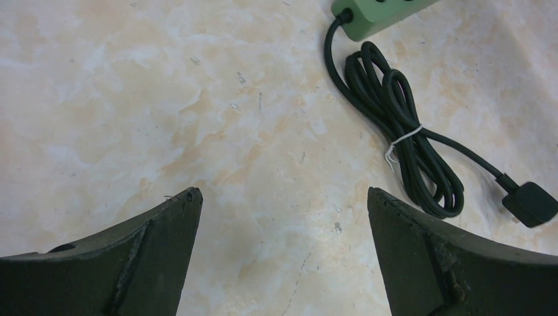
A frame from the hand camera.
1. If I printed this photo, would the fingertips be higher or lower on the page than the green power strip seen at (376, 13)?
In the photo, the fingertips appear lower than the green power strip seen at (376, 13).
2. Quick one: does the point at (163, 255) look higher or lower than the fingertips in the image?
The point at (163, 255) is lower in the image.
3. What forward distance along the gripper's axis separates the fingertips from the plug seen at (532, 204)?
The remaining forward travel before the fingers are even with the plug seen at (532, 204) is 5.4cm.
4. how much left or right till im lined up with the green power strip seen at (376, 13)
In the left-right direction, the green power strip seen at (376, 13) is displaced from the claw by 8.4cm to the right.
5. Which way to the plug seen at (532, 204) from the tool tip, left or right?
The lateral correction needed for the plug seen at (532, 204) is to the right.
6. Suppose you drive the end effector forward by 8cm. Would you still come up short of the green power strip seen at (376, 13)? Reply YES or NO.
YES
